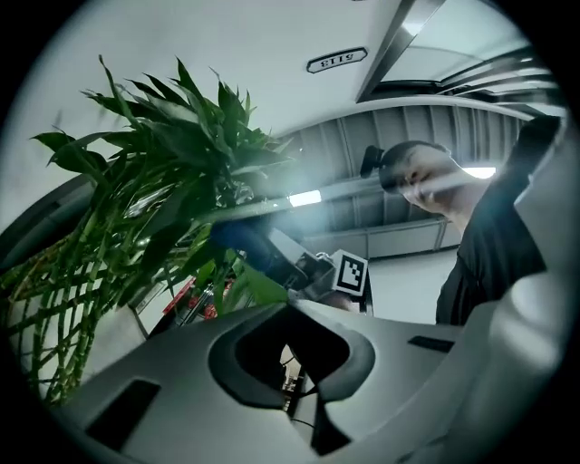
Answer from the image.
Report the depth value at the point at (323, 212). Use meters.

2.340 m

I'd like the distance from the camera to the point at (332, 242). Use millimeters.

2266 mm

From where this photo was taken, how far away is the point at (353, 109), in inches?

46.2 in

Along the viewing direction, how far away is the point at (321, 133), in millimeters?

1682 mm

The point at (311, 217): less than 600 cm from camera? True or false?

True

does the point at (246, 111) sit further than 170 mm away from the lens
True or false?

True

